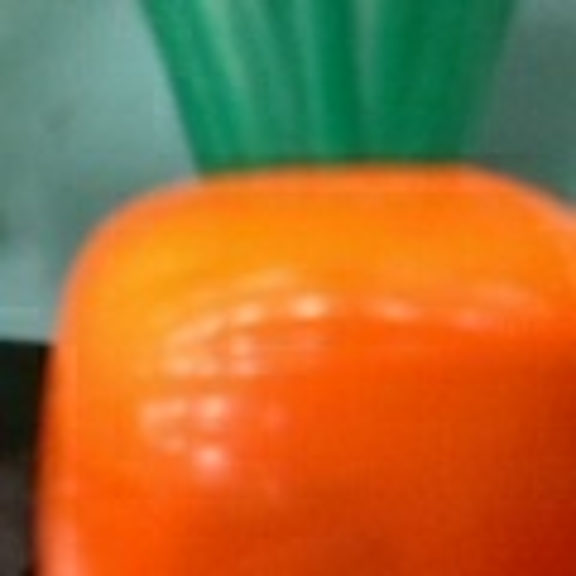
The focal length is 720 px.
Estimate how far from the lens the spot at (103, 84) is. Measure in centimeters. 20.7 cm
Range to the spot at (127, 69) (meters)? 0.206 m
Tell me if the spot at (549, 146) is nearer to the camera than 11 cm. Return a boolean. false
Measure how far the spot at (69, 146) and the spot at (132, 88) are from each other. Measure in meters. 0.024 m
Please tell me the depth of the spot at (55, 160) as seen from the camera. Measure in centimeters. 21.0 cm
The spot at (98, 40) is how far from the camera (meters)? 0.208 m
